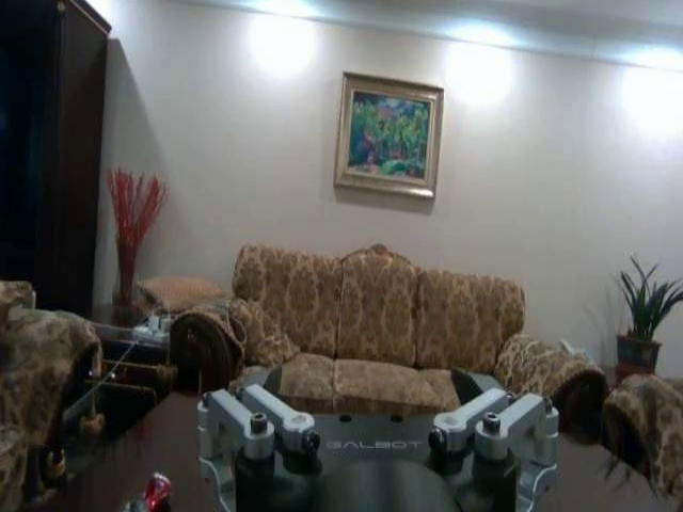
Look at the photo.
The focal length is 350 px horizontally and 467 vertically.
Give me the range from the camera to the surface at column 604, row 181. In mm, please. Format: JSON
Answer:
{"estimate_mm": 2771}
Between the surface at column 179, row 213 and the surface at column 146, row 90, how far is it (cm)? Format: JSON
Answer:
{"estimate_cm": 76.3}
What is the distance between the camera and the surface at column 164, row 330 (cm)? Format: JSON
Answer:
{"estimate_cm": 191.4}
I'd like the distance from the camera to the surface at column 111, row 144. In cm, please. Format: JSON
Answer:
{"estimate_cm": 267.3}
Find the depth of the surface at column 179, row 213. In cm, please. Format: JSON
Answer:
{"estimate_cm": 269.3}
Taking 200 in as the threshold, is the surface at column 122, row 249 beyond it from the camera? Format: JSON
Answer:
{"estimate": false}
